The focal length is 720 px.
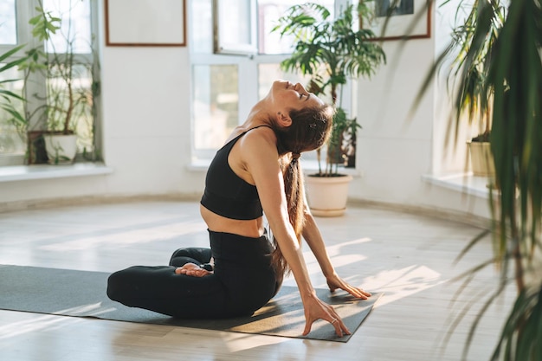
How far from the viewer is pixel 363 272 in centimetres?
349

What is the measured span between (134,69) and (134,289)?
11.2 ft

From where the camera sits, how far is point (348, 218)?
496 cm

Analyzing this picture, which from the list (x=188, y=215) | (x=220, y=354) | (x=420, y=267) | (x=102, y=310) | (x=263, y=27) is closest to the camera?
(x=220, y=354)

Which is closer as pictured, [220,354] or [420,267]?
[220,354]

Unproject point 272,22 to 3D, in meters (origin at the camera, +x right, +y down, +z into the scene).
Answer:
(0.01, -1.32, 6.03)

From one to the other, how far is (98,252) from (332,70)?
204 centimetres

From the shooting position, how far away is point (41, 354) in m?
2.38

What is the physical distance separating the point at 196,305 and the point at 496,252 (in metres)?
1.90

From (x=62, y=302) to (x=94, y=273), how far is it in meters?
0.48

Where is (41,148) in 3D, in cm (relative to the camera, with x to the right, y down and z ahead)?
(-186, -26, 584)

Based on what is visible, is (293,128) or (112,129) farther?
(112,129)

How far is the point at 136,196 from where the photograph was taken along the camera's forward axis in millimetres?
5871

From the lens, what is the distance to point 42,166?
18.5 ft

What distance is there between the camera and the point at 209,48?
19.9 ft

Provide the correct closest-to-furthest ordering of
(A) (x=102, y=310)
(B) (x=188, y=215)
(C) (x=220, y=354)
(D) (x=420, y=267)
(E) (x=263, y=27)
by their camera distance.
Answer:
(C) (x=220, y=354) < (A) (x=102, y=310) < (D) (x=420, y=267) < (B) (x=188, y=215) < (E) (x=263, y=27)

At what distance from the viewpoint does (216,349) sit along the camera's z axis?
241 cm

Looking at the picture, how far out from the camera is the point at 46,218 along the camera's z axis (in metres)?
5.04

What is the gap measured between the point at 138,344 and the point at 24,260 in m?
1.53

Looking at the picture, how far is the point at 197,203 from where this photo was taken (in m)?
5.63

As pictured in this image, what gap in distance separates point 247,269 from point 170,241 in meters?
1.67

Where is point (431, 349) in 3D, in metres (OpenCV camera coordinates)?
(0.53, 0.56, 2.38)

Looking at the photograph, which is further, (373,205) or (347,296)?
(373,205)
